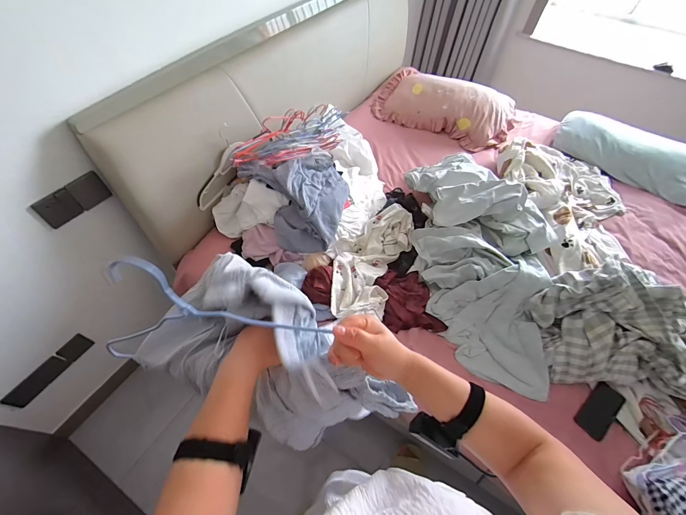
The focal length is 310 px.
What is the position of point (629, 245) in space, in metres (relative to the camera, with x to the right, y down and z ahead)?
(1.208, -0.052, 1.319)

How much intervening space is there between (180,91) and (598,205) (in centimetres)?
172.3

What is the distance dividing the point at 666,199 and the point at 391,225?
1361 mm

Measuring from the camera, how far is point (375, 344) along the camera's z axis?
0.381 m

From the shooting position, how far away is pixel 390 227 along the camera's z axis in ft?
3.886

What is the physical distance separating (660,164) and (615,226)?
1.840 ft

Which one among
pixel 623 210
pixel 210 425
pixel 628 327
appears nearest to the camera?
pixel 210 425

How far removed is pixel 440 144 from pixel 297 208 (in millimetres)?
1046

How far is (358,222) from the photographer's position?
1162 mm

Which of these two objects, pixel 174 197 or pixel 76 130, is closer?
pixel 76 130

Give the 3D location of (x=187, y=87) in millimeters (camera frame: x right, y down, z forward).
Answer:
(-460, -503, 927)

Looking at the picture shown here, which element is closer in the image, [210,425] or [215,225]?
[210,425]

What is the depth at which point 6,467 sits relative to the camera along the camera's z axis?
36.88 inches

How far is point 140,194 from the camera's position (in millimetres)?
920

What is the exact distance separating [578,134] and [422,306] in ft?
4.635

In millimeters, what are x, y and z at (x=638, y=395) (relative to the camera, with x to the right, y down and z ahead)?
(874, 409, 927)

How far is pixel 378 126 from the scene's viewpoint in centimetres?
170.4

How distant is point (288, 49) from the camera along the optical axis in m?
1.544

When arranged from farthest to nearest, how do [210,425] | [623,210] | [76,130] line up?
1. [623,210]
2. [76,130]
3. [210,425]

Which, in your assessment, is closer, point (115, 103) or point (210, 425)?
point (210, 425)

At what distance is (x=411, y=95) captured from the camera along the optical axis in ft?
5.735

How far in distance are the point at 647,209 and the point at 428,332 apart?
128.2cm

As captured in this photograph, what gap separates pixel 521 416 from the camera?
0.390m
